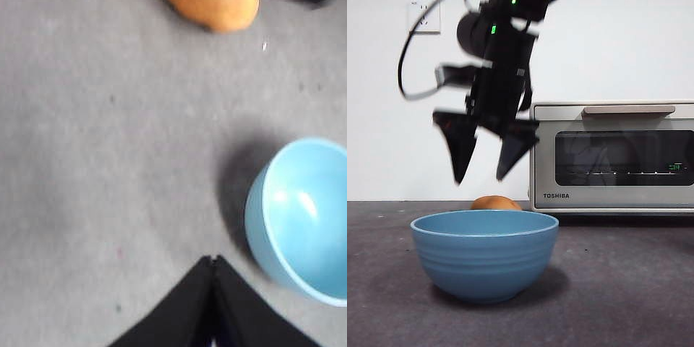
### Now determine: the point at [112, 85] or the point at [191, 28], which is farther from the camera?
point at [191, 28]

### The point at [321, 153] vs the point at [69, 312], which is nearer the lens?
point at [69, 312]

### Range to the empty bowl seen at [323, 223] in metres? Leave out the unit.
0.375

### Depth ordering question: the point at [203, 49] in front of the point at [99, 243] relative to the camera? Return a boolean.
False

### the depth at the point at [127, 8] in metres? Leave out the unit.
0.383

